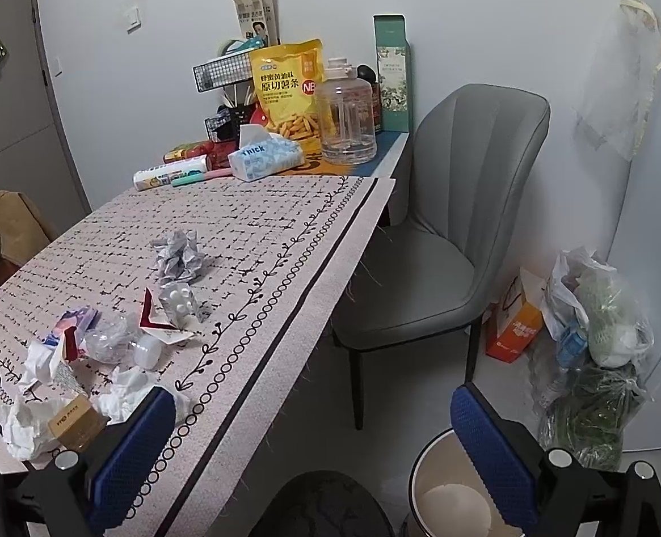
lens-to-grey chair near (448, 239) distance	1007 millimeters
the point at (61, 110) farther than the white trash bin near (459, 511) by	852 millimeters
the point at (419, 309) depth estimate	768 millimeters
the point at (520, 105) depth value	641 millimeters
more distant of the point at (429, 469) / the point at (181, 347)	the point at (429, 469)
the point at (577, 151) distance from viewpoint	840 millimeters
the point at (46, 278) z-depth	476 millimeters
